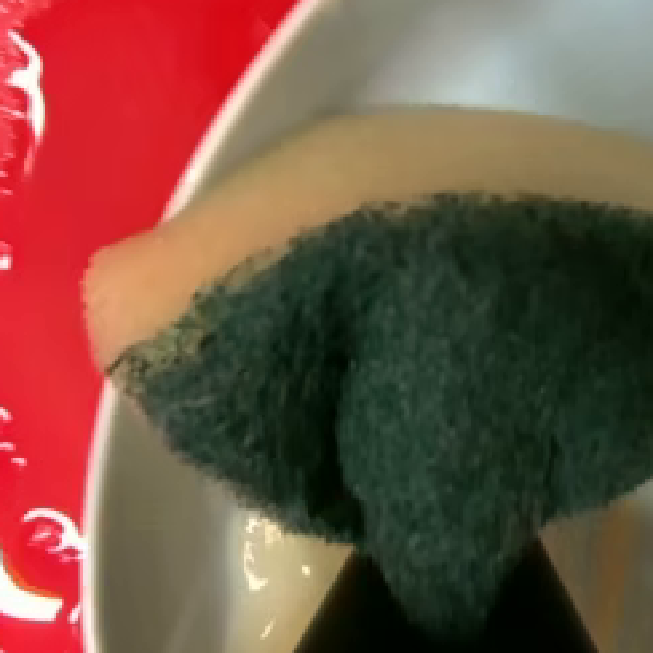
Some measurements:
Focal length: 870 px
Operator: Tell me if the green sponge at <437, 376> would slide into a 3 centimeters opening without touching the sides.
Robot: No
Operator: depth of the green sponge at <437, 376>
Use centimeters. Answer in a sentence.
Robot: That's 7.3 centimeters.
